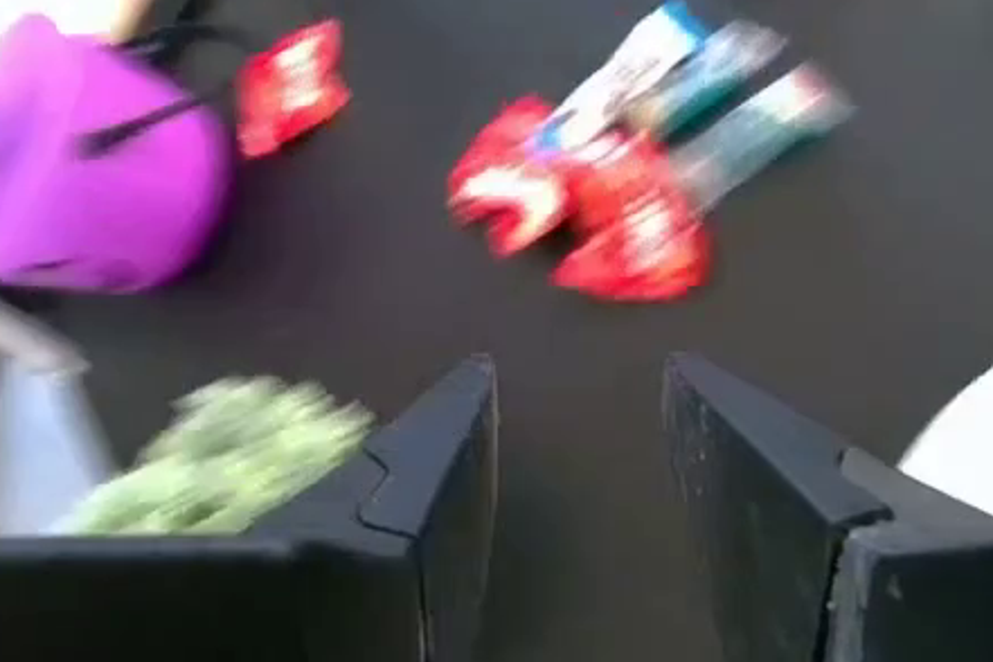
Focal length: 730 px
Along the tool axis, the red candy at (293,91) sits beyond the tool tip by 0.408 meters.
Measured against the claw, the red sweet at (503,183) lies left.
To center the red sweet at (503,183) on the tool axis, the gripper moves 0.020 meters left and 0.040 meters down.
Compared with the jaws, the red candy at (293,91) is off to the left.
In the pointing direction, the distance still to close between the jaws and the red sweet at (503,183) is 0.268 meters.
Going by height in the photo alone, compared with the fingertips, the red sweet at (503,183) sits higher.
